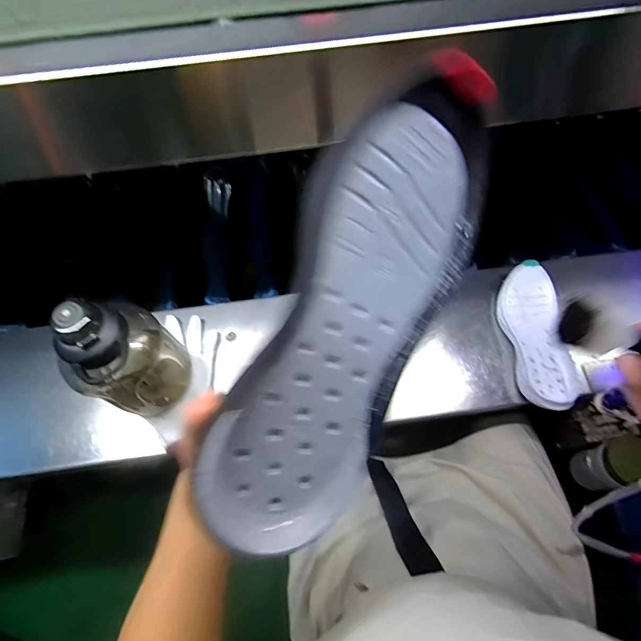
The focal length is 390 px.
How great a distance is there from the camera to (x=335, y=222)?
263 mm

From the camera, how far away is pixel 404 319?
28.2cm

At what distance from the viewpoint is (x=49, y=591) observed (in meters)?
1.075

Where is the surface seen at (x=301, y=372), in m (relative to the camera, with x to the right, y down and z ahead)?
(-0.012, 0.034, 0.259)

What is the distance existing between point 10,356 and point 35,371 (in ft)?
0.195

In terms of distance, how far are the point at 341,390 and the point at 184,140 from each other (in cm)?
61.7

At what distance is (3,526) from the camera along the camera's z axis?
37.69 inches

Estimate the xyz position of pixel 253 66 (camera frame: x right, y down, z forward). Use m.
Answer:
(-0.121, -0.463, 0.717)

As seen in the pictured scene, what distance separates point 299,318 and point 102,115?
670 mm

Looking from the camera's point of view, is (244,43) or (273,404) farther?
(244,43)

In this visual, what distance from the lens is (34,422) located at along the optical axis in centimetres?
62.0

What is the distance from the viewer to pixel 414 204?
28.3cm

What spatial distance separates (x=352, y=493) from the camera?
26.4cm

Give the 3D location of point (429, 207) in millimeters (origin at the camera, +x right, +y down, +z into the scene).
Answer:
(79, -82, 285)

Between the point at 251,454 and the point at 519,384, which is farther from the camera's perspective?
the point at 519,384

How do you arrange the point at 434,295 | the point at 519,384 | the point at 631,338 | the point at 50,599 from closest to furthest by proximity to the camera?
the point at 631,338
the point at 434,295
the point at 519,384
the point at 50,599

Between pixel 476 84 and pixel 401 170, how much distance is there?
0.066 metres

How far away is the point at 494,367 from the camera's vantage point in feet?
2.035

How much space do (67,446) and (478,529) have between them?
577 millimetres

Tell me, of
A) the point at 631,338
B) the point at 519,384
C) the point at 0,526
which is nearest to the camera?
the point at 631,338

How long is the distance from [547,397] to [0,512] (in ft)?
3.985

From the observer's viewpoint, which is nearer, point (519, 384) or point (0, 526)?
point (519, 384)

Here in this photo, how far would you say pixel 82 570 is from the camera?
1.097 metres
